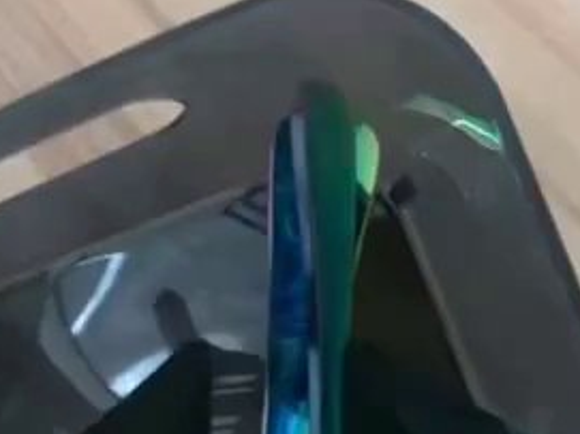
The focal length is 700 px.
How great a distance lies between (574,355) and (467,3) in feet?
0.290

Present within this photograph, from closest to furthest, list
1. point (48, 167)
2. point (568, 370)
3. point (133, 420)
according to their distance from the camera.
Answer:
point (133, 420)
point (568, 370)
point (48, 167)

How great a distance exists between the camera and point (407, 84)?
0.176 metres

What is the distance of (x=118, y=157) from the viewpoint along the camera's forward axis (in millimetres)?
180

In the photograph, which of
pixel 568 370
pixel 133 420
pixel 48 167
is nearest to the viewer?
pixel 133 420

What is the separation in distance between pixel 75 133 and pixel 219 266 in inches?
2.14

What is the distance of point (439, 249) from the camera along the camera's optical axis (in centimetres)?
16.7

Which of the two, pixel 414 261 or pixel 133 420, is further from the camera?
pixel 414 261

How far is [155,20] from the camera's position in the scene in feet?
0.605

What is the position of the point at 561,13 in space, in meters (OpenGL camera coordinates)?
(0.065, 0.049, -0.176)

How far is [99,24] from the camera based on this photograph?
186mm

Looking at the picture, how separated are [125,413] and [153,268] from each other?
3.97 inches

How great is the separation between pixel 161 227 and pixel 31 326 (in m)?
0.044

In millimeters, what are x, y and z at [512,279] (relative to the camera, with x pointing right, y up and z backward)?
(51, -15, -166)

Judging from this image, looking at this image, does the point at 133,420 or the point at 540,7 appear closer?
the point at 133,420

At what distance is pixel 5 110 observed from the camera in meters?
0.184

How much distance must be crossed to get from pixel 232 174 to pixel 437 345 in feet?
0.212

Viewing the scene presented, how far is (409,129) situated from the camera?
0.174 metres

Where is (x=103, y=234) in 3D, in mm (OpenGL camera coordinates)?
(-49, -5, -177)

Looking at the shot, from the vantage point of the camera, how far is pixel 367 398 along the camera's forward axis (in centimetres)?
9.1

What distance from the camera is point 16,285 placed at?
0.588ft

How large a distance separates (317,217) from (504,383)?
0.252 ft

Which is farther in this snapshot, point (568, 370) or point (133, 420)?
point (568, 370)
